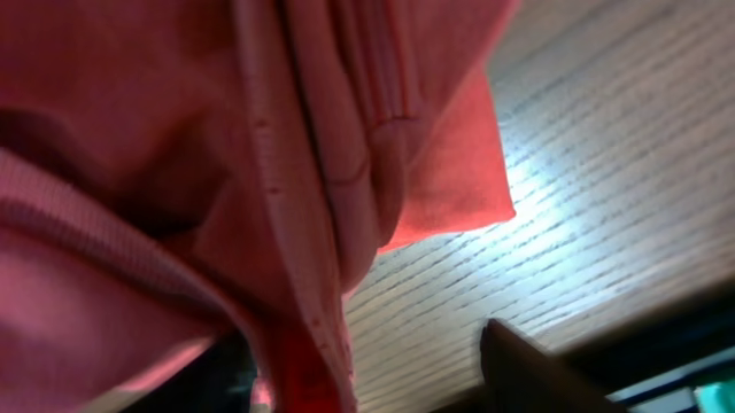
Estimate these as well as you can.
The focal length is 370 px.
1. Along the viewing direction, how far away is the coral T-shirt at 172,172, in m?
It's roughly 0.089 m from the lens.
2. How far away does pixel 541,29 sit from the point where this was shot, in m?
That's 0.105 m.
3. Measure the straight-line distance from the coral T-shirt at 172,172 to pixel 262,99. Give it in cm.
3.3 cm
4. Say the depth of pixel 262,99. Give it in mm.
73 mm from the camera.
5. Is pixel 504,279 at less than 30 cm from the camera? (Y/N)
Y
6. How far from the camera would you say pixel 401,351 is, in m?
0.169 m, roughly.
